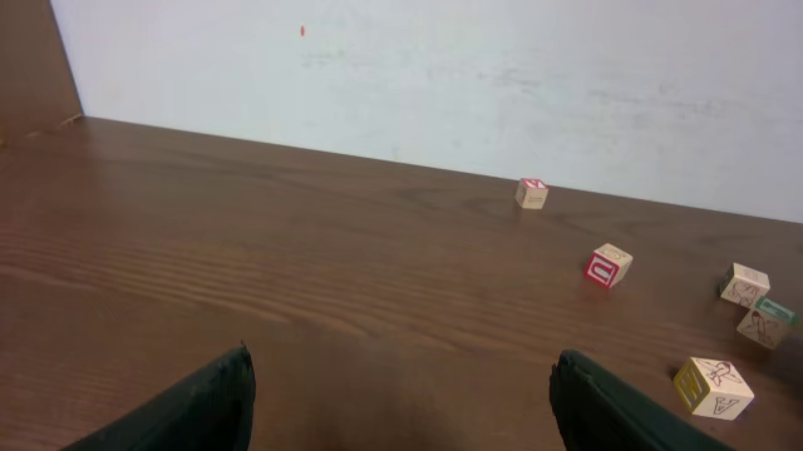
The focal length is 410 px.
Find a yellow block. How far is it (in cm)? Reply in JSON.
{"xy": [714, 387], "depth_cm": 27.7}
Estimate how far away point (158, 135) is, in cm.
61.3
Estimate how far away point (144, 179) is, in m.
0.49
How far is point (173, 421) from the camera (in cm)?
6.4
